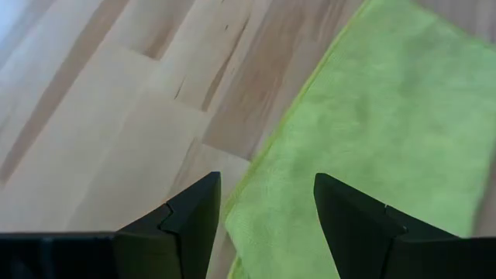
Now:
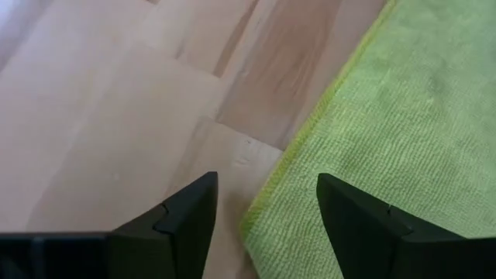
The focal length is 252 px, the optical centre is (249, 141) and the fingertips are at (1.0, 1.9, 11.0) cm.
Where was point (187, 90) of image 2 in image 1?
[182, 121]
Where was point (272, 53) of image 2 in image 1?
[242, 92]
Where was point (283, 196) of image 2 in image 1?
[250, 192]
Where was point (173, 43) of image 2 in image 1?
[172, 88]
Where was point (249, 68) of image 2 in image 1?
[226, 104]
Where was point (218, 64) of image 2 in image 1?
[204, 102]
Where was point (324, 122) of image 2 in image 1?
[280, 139]
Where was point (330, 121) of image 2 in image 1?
[284, 139]
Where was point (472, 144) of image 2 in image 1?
[385, 153]
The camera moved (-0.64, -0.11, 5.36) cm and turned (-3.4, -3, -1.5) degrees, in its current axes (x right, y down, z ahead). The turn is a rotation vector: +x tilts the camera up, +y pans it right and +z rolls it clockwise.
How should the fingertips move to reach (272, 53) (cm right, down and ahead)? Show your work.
In image 1: (242, 92)
Lens distortion: small
With the camera's turn undone = (242, 92) rotated by (3.4, 3, 1.5) degrees = (257, 76)
Parallax in y = 76 - 53 = 23 px
Pixels from centre = 76 - 141 = -65 px
Depth = (focal length · move down - pixels from centre · move ahead) / parallax = (252 · (-0.11) - (-65) · 5.36) / 23 = (-27.72 - (-348.4)) / 23 = 320.68 / 23 = 13.9 cm
Right of the camera = (x - centre x) · depth / focal length = (272 - 249) · 13.9 / 252 = 1.3 cm
Down from the camera = (y - centre y) · depth / focal length = (53 - 141) · 13.9 / 252 = -4.9 cm
Offset = (right, down, depth) - fingertips = (1.3, -4.9, 13.9) - (1.0, 1.9, 11.0) = (0.3, -6.8, 2.9) cm
Between the fingers? no
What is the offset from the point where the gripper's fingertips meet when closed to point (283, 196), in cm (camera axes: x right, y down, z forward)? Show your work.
In image 1: (250, 192)
Lens distortion: small
With the camera's turn undone = (250, 192) rotated by (3.4, 3, 1.5) degrees = (262, 177)
Parallax in x = 262 - 283 = -21 px
Pixels from centre = 262 - 249 = 13 px
Depth = (focal length · move right - pixels from centre · move ahead) / parallax = (252 · (-0.64) - 13 · 5.36) / (-21) = (-161.28 - 69.68) / (-21) = -230.96 / (-21) = 11.0 cm
Right of the camera = (x - centre x) · depth / focal length = (283 - 249) · 11.0 / 252 = 1.5 cm
Down from the camera = (y - centre y) · depth / focal length = (196 - 141) · 11.0 / 252 = 2.4 cm
Offset = (right, down, depth) - fingertips = (1.5, 2.4, 11.0) - (1.0, 1.9, 11.0) = (0.5, 0.5, 0.0) cm
Between the fingers? yes
